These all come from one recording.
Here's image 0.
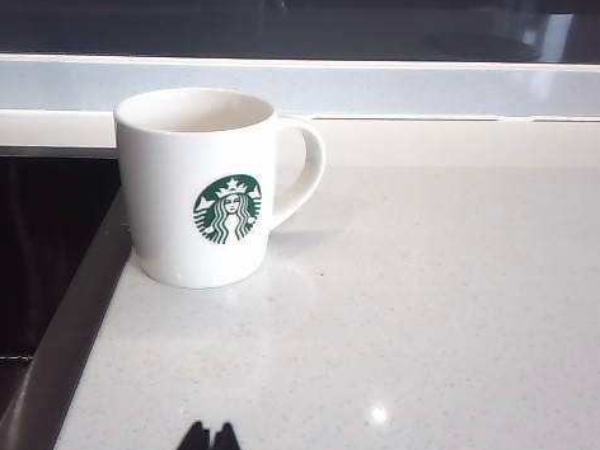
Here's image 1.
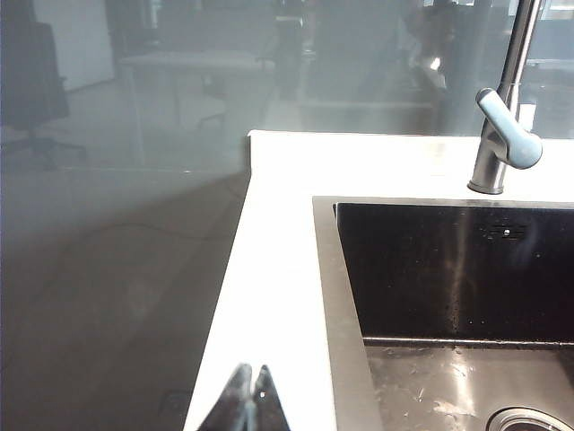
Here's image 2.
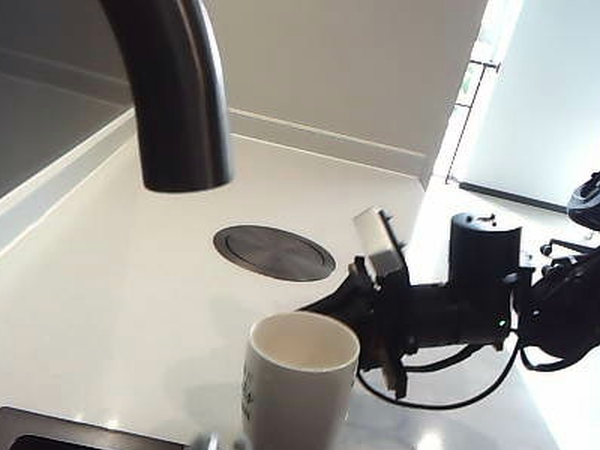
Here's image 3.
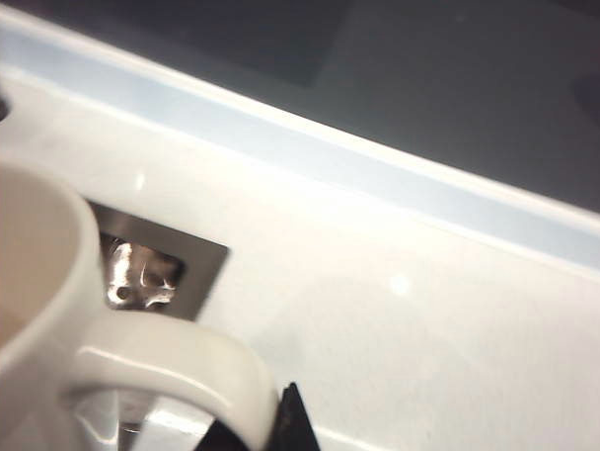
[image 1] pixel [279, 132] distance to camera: 60.0 centimetres
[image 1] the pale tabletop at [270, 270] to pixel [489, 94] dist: 31.2 centimetres
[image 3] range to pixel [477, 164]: 38.5 centimetres
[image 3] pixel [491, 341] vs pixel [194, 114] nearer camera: pixel [491, 341]
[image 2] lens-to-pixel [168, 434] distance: 53.9 centimetres
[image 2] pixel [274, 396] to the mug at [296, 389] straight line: 1.8 centimetres
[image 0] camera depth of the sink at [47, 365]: 25.0 centimetres
